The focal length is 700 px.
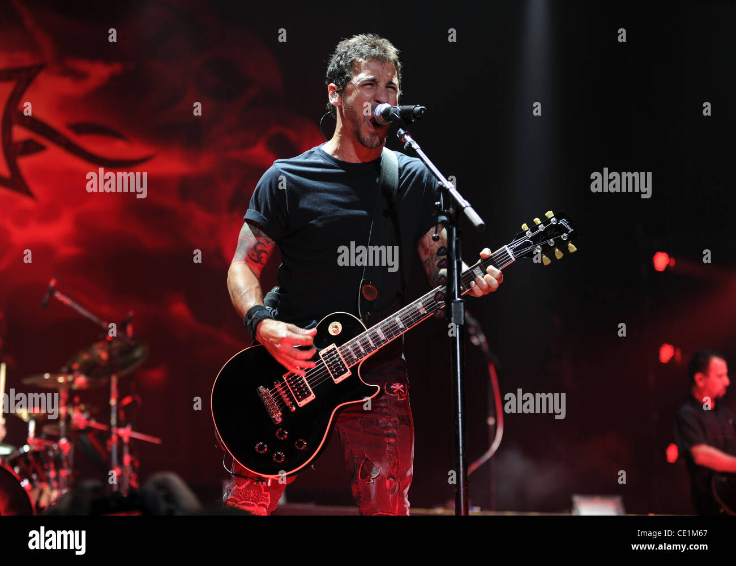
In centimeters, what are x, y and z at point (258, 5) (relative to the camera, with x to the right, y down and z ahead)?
(-80, -202, 511)

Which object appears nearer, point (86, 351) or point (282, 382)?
point (282, 382)

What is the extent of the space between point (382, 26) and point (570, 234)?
2.75 m

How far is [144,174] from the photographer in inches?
209

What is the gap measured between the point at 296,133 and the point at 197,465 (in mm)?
2592

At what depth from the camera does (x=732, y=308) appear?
509 cm

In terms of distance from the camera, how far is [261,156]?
5.30 m

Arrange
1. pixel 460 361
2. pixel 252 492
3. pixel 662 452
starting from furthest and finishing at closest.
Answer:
pixel 662 452
pixel 252 492
pixel 460 361

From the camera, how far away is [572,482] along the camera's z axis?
16.4ft

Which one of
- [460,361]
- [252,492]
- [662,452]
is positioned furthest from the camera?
[662,452]

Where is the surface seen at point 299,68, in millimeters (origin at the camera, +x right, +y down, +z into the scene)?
(-509, -1586, 5188)

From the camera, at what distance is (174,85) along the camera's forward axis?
518 centimetres

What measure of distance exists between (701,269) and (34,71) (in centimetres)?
513

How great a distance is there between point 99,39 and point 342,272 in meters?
3.41

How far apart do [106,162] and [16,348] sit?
5.19ft

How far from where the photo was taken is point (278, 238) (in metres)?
3.01

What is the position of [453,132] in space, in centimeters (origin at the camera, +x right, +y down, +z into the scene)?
(62, -108, 504)

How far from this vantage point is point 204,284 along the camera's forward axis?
5312 millimetres

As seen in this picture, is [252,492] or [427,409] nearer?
[252,492]

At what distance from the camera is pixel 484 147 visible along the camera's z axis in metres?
5.04

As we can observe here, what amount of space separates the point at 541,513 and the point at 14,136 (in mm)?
4752

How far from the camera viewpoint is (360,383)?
2.82 meters

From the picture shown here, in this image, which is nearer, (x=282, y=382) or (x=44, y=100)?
(x=282, y=382)
